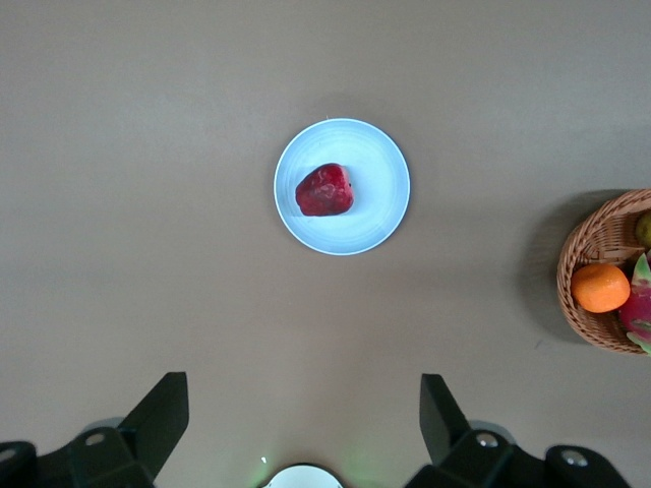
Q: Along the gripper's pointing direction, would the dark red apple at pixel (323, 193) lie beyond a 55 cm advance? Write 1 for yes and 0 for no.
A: 0
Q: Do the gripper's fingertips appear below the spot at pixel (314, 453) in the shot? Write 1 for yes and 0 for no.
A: 0
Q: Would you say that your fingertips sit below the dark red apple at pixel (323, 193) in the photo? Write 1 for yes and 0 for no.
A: 1
